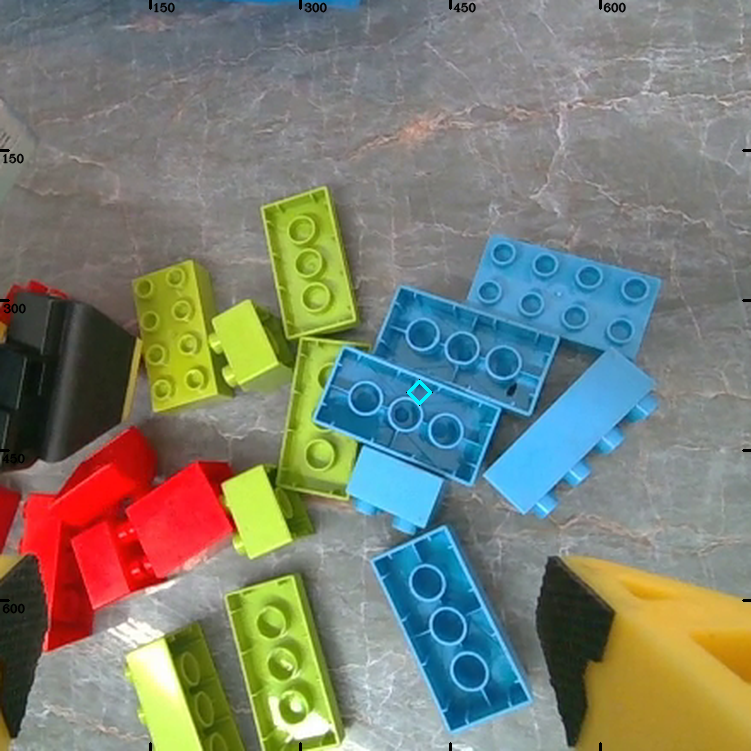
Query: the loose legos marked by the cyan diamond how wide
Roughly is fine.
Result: 0.03 m.
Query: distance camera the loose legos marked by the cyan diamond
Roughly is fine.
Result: 0.26 m.
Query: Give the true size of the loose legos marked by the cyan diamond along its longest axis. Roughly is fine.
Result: 0.06 m.
